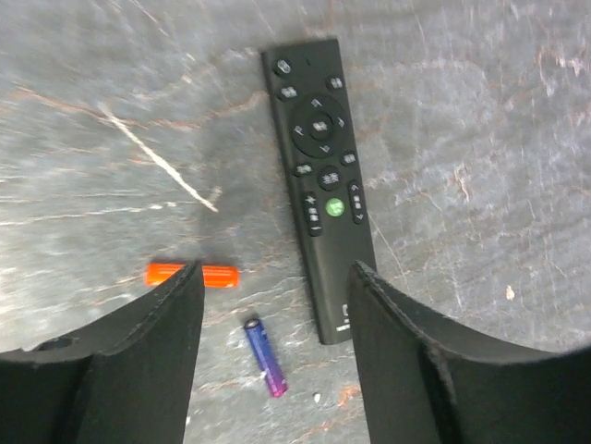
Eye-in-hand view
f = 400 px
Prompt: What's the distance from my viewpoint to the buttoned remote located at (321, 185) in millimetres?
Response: Relative to the camera, the buttoned remote located at (321, 185) sits at a depth of 195 mm.

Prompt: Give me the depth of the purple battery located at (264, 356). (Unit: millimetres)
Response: The camera sees the purple battery located at (264, 356) at a depth of 205 mm.

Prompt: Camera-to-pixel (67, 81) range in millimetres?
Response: Seen from the camera, pixel (67, 81) lies at a depth of 164 mm.

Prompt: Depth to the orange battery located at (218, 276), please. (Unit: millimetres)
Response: The camera is separated from the orange battery located at (218, 276) by 189 mm.

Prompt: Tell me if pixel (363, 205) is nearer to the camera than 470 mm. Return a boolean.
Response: true

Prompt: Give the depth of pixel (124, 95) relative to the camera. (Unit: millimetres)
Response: Seen from the camera, pixel (124, 95) lies at a depth of 172 mm.

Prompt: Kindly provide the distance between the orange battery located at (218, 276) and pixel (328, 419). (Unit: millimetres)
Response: The distance from the orange battery located at (218, 276) to pixel (328, 419) is 114 mm.

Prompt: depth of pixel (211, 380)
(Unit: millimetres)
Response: The distance between the lens and pixel (211, 380) is 204 mm.

